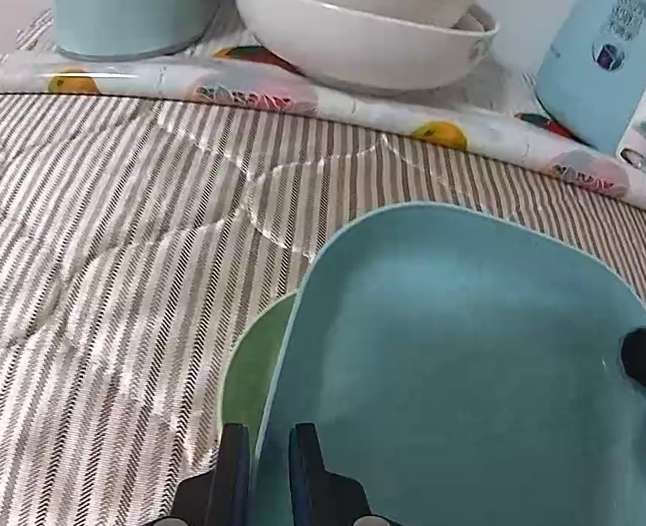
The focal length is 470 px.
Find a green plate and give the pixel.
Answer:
[255,369]

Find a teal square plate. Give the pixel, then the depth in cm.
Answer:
[467, 400], 15.1 cm

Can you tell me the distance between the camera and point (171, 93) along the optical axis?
0.281 meters

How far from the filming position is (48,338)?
179mm

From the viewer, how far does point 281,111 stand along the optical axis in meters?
0.293

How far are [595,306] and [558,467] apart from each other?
2.36 inches

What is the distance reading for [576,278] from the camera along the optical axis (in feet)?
0.513

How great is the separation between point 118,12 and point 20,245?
0.190m

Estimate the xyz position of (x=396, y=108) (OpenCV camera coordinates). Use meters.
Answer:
(0.049, -0.100, 0.293)

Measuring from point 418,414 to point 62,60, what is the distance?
0.332m

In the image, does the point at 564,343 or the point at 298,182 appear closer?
the point at 564,343

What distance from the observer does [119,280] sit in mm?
203

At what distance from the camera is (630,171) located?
12.29 inches

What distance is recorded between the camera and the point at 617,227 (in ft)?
1.014

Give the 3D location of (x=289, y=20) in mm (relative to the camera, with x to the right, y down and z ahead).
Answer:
(-16, -146, 257)

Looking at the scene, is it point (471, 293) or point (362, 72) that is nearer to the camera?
point (471, 293)

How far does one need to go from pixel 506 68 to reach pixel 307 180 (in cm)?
30.4

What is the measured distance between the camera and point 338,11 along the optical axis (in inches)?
9.40

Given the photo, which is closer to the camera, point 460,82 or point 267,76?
point 267,76
